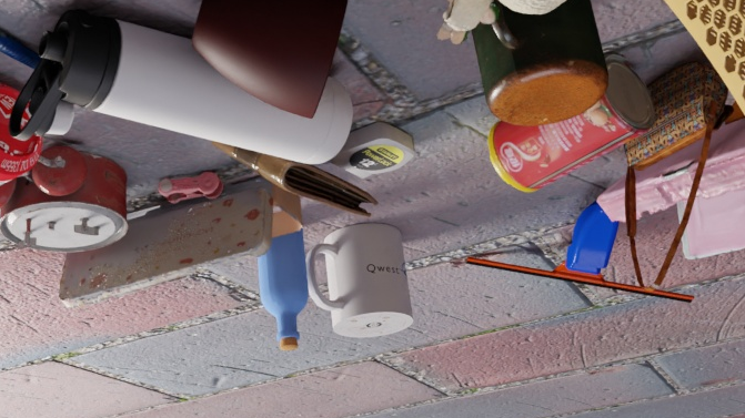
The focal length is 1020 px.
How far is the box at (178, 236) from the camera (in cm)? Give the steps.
Opposite edges: (60, 277), (300, 207)
Real span across the view ~ 23.4 cm
Span in the image = sqrt((300 - 60)**2 + (277 - 207)**2) = 250 px
Distance = focal length * real span / span in the image = 1020 * 23.4 / 250 = 95.5 cm
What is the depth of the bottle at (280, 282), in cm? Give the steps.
Opposite edges: (280, 234), (287, 350)
Real span across the view ~ 11.4 cm
Span in the image = sqrt((287 - 280)**2 + (350 - 234)**2) = 116 px
Distance = focal length * real span / span in the image = 1020 * 11.4 / 116 = 100.2 cm
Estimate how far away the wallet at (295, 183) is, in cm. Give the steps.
Opposite edges: (214, 146), (374, 197)
Real span across the view ~ 13.9 cm
Span in the image = sqrt((374 - 214)**2 + (197 - 146)**2) = 168 px
Distance = focal length * real span / span in the image = 1020 * 13.9 / 168 = 84.4 cm
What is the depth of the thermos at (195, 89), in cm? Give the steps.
Opposite edges: (24, 84), (353, 114)
Real span across the view ~ 23.6 cm
Span in the image = sqrt((353 - 24)**2 + (114 - 84)**2) = 330 px
Distance = focal length * real span / span in the image = 1020 * 23.6 / 330 = 72.9 cm
